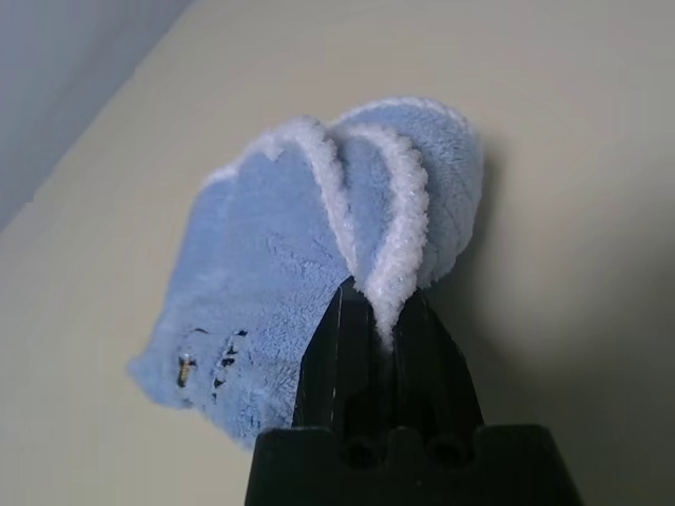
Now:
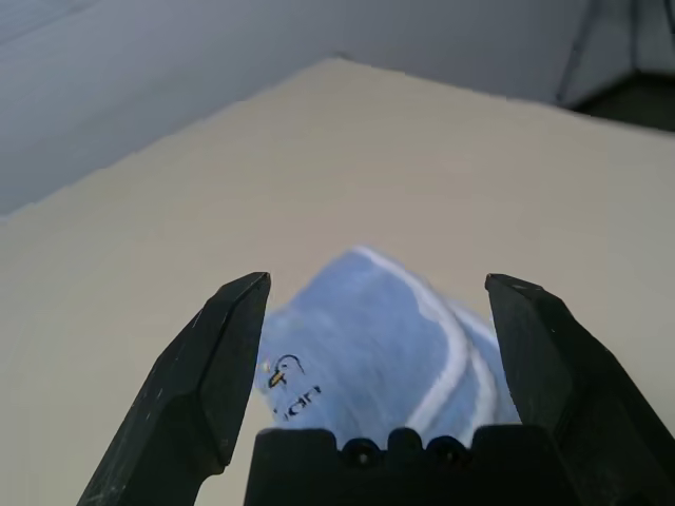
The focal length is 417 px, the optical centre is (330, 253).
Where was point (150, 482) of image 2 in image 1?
on the gripper
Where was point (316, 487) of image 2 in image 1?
on the gripper
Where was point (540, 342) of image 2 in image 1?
on the gripper
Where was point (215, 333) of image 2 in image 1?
on the gripper
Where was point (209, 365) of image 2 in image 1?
on the gripper
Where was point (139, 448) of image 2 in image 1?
on the gripper
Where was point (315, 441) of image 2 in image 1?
on the gripper
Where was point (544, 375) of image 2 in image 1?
on the gripper
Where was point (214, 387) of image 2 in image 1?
on the gripper
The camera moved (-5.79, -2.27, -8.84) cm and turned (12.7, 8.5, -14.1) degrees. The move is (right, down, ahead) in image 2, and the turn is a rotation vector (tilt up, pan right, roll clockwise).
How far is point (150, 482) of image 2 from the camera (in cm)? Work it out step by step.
Same point in image 1: it moves with the camera, so can't triangulate
Depth ~ 6.7 cm
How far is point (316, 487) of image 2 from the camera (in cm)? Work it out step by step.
Same point in image 1: it moves with the camera, so can't triangulate
Depth ~ 5.8 cm
